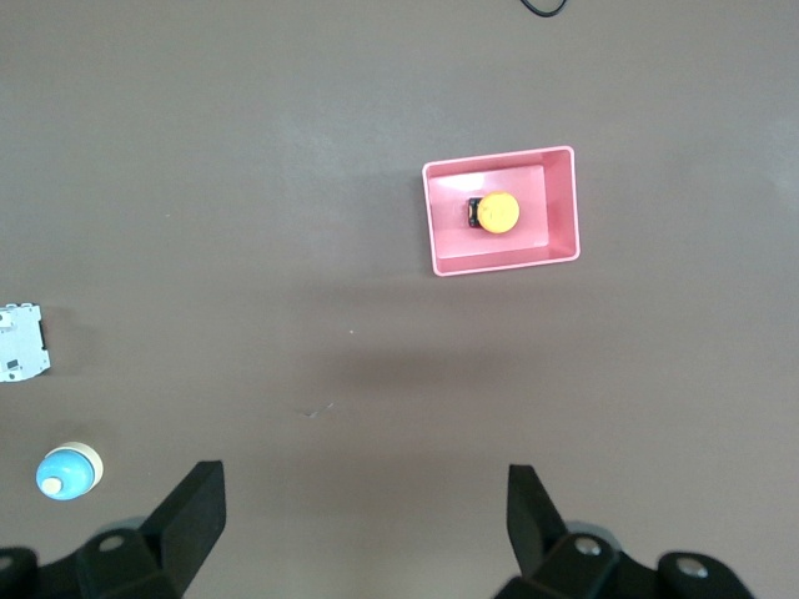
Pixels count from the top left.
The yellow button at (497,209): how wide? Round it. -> roughly 4 centimeters
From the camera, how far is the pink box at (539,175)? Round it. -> roughly 52 centimeters
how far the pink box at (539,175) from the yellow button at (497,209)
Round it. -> roughly 10 centimeters
